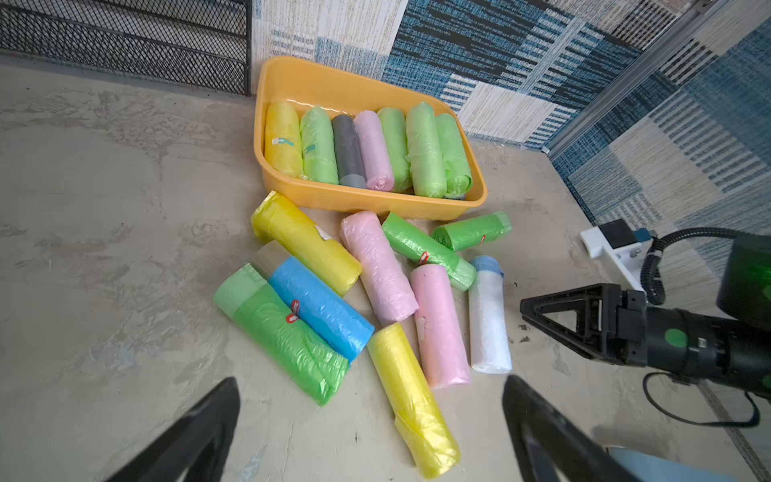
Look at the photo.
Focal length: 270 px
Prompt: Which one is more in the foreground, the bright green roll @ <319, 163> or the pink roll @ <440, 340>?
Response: The pink roll.

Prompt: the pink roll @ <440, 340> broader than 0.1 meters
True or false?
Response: False.

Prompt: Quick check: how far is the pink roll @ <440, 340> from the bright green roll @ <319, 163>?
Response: 0.255 meters.

